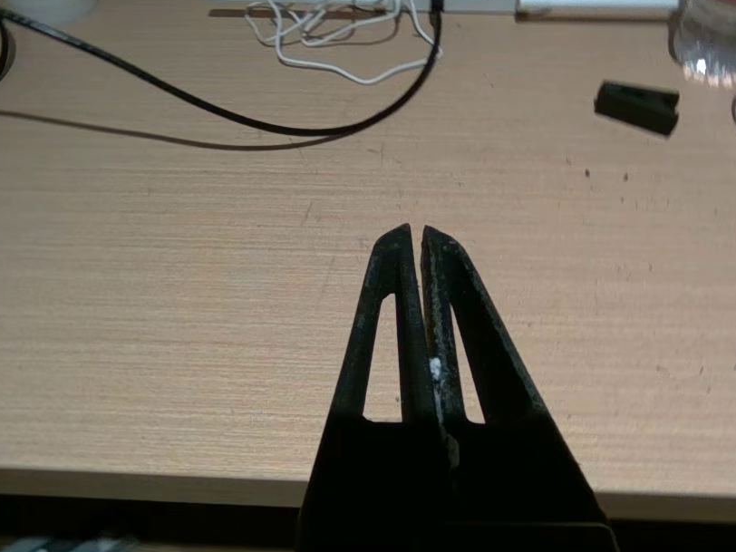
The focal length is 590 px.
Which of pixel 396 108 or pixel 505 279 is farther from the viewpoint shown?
pixel 396 108

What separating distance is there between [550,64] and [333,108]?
7.24 inches

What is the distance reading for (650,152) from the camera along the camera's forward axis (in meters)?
0.41

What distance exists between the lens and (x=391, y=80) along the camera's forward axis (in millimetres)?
473

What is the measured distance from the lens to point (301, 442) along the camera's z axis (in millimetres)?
287

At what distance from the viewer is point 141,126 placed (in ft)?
1.48

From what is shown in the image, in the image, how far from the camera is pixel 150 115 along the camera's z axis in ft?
1.51

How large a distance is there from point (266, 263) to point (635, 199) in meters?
0.24

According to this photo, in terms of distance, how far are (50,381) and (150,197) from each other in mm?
142

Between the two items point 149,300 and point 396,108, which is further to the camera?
point 396,108

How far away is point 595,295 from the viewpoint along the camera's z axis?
1.111 feet

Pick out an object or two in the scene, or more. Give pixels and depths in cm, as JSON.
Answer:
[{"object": "wood-grain table", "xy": [149, 297], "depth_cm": 34.7}]

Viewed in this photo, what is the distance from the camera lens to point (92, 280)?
35.8 cm

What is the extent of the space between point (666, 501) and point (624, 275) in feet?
0.42

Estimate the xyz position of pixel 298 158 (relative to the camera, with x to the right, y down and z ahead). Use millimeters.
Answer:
(-50, -84, 419)

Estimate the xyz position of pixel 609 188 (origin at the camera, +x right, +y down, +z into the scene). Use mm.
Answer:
(161, -58, 392)

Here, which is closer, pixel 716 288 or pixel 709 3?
pixel 716 288

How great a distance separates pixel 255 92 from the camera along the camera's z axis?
0.47m
